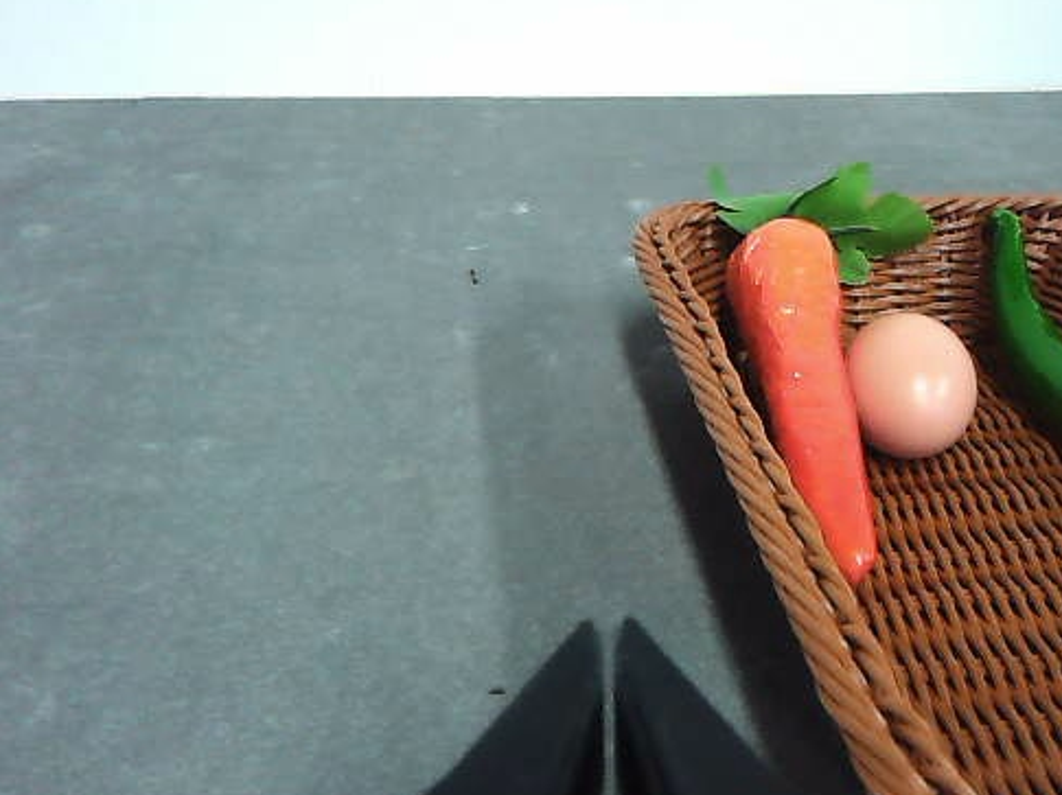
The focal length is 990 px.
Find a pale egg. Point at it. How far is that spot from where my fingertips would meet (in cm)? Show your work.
Where the fingertips would meet: at (617, 647), depth: about 12.3 cm
Pale egg: at (912, 373), depth: about 31.9 cm
Forward = object depth - fingertip depth = 31.9 - 12.3 = 19.6 cm
Right of the fingertips: about 9.6 cm
Down from the fingertips: about -4.1 cm
Distance = sqrt(forward^2 + right^2 + down^2) = sqrt(19.6^2 + 9.6^2 + (-4.1)^2) = 22.2 cm
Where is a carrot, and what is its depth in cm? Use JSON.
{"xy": [780, 281], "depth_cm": 33.5}
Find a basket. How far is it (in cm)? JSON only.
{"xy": [1054, 680], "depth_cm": 26.2}
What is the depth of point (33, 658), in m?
0.268
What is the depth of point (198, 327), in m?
0.415
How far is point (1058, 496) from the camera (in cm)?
32.6
